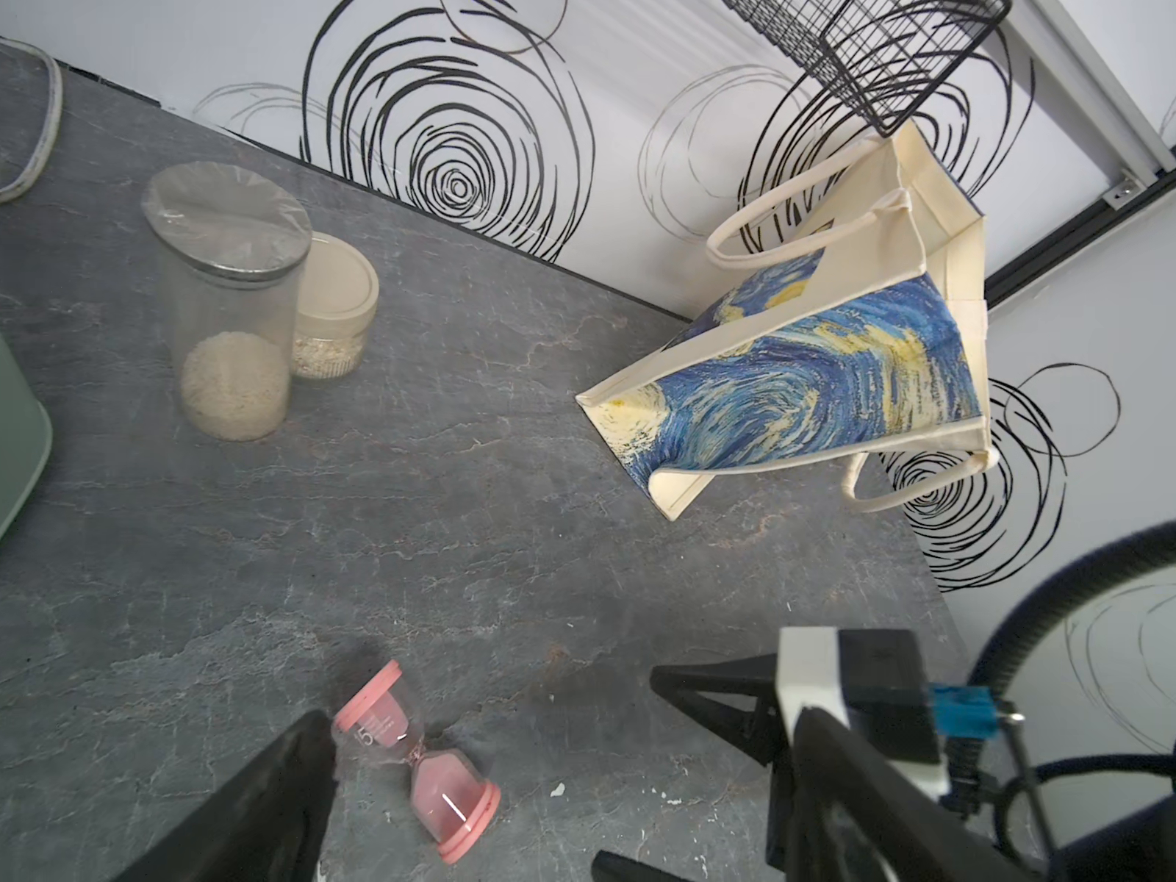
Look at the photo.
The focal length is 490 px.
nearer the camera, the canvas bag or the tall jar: The tall jar.
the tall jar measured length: 160 mm.
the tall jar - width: 69 mm.
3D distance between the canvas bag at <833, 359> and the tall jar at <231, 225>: 403 mm.
